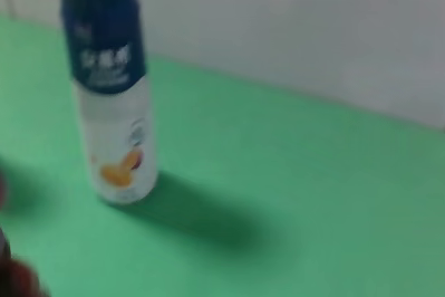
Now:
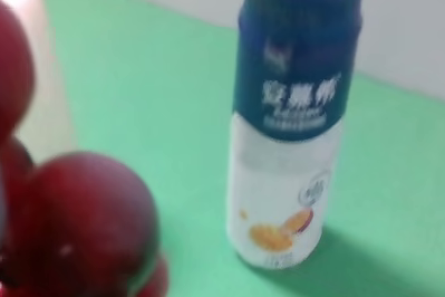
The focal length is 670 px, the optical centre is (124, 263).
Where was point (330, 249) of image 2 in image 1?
[166, 188]
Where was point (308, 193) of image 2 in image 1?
[132, 136]
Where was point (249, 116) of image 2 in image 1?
[78, 78]
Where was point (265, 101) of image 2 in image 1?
[84, 65]
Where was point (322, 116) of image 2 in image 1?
[125, 75]
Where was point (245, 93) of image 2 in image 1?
[73, 61]
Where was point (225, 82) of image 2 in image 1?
hidden
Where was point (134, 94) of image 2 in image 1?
[21, 90]
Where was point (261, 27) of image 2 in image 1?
[71, 12]
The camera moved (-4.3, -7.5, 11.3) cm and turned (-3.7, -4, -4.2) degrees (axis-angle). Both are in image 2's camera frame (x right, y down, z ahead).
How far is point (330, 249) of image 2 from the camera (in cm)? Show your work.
In image 1: (166, 188)
Lens distortion: small
With the camera's turn undone = (166, 188) rotated by (3.7, 4, 4.2) degrees = (221, 148)
Shift in x = 221 − 330 = -109 px
Pixels from centre = 221 − 124 = 97 px
Depth = (focal length × move right − pixels from centre × move ahead) / shift = (670 × (-4.3) − 97 × 11.3) / (-109) = (-2881 − 1096.1) / (-109) = -3977.1 / (-109) = 36.5 cm
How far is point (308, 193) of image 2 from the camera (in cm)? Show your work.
In image 1: (132, 136)
Lens distortion: small
With the camera's turn undone = (132, 136) rotated by (3.7, 4, 4.2) degrees = (190, 93)
Shift in x = 190 − 308 = -118 px
Pixels from centre = 190 − 124 = 66 px
Depth = (focal length × move right − pixels from centre × move ahead) / shift = (670 × (-4.3) − 66 × 11.3) / (-118) = (-2881 − 745.8) / (-118) = -3626.8 / (-118) = 30.7 cm
